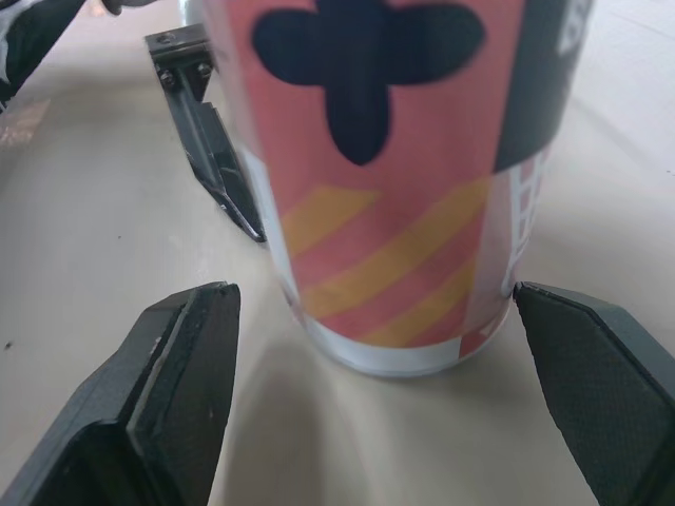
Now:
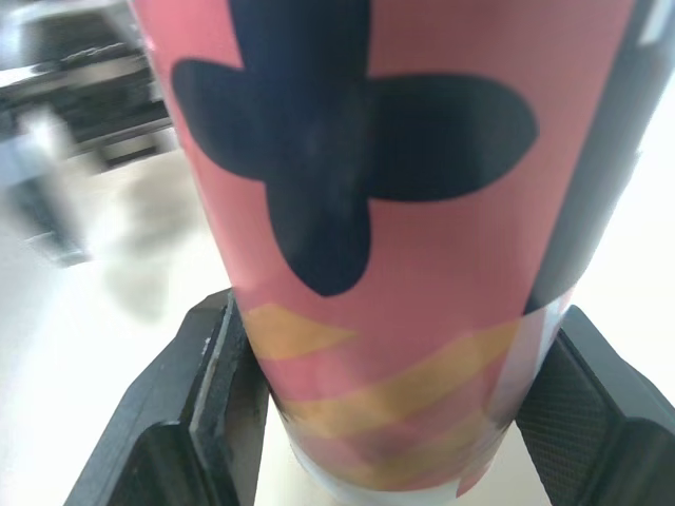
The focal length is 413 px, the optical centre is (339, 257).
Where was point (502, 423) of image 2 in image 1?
on the gripper
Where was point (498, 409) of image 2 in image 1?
on the gripper
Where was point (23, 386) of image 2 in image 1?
[158, 234]
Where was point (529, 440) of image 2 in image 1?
on the gripper
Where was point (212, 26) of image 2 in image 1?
out of view
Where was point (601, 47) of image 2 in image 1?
out of view
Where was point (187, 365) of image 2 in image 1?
on the gripper
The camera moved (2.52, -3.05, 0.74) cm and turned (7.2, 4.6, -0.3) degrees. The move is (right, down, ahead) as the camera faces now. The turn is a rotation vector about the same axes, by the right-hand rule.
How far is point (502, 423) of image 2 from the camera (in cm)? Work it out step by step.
In image 1: it moves with the camera, so can't triangulate
Depth by eye: about 6.6 cm
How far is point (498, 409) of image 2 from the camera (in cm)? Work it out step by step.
In image 1: it moves with the camera, so can't triangulate
Depth by eye: about 6.1 cm
